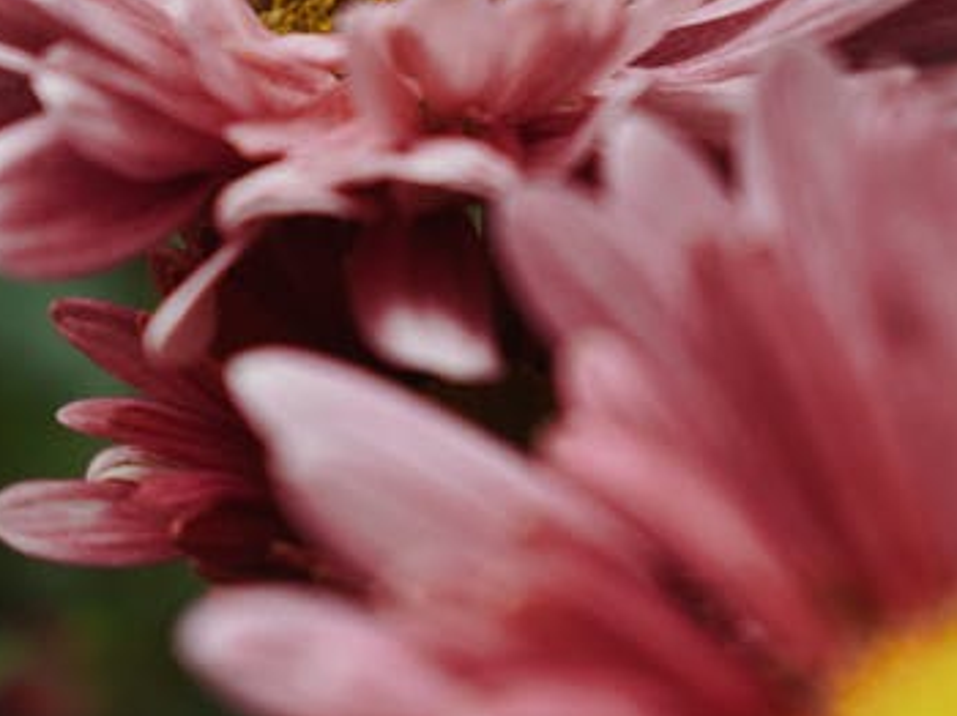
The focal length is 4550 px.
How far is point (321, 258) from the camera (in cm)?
21.1
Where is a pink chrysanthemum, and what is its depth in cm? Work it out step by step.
Position in the image: (179, 438)
Opposite edges: (75, 564), (329, 252)
Apparent size = √((329 − 75)² + (564 − 252)²) = 402 px
Actual size ≈ 1.8 cm
Depth = focal length × actual size / apparent size = 4550 × 1.8 / 402 = 20.4 cm
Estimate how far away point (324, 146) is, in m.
0.21
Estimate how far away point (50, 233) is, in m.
0.20
